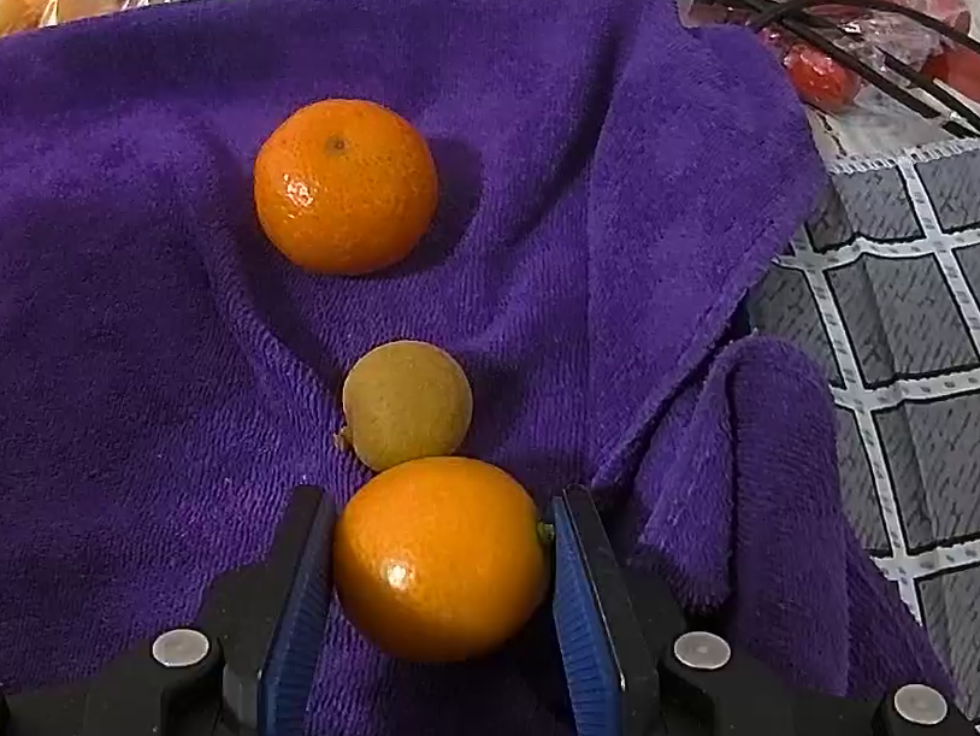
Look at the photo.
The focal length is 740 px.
Operator: Suppose a robot drags the purple towel at (89, 417) a little to the left. Relative to the image, is that toward the centre or away from the centre?
(1) away from the centre (2) toward the centre
Robot: 1
Operator: In pixel coordinates where y counts downward from the top row, which of the orange at (343, 177) or the small yellow fruit at (403, 395) has the smaller y value?
(1) the small yellow fruit (2) the orange
Robot: 2
Operator: Viewed upside down, would the orange at (343, 177) look higher in the photo than the small yellow fruit at (403, 395)?
(1) no (2) yes
Robot: 1
Operator: To look directly at the purple towel at (89, 417), should a person facing the camera head-on turn left or right?
(1) right (2) left
Robot: 1
